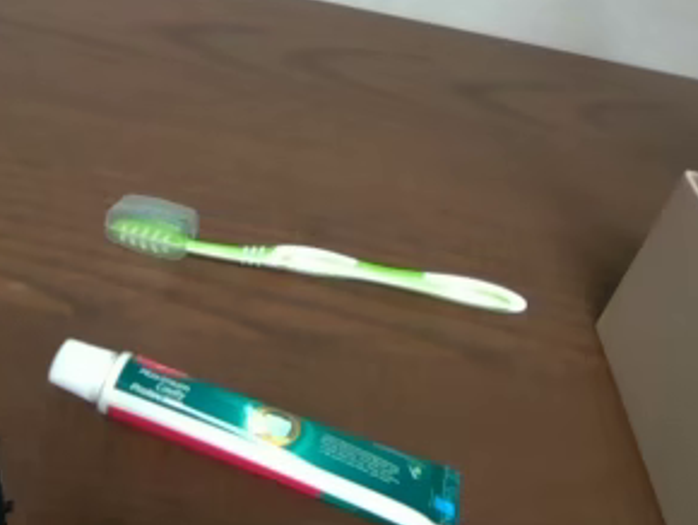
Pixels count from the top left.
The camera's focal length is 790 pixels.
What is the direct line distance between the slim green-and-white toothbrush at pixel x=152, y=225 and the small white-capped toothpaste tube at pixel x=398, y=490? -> Straight line: 15.1 cm.
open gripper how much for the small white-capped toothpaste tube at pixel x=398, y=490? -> I'd estimate 2.1 cm.
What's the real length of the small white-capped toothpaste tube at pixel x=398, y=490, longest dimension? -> Around 14.4 cm, longest side.
